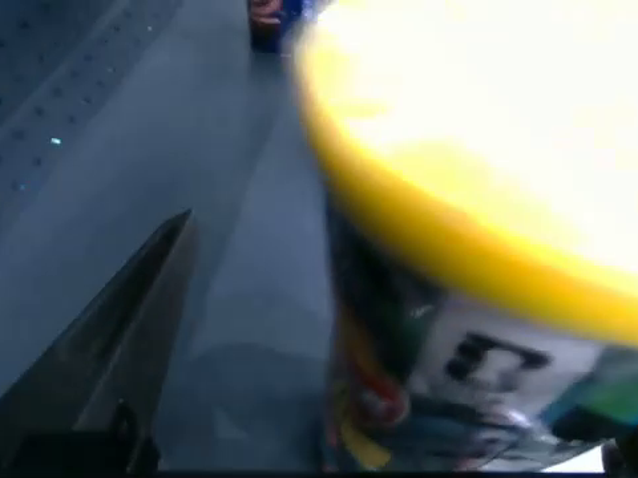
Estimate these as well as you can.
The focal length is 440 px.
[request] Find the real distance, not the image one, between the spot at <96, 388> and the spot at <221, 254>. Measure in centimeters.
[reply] 22.0 centimeters
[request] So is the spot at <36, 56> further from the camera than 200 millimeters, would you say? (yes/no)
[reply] Yes
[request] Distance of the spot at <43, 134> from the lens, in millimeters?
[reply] 335 millimeters
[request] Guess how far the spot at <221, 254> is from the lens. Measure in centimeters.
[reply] 29.3 centimeters
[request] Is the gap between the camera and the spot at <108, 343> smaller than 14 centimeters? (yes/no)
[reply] Yes
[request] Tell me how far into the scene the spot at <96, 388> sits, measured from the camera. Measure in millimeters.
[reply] 75 millimeters
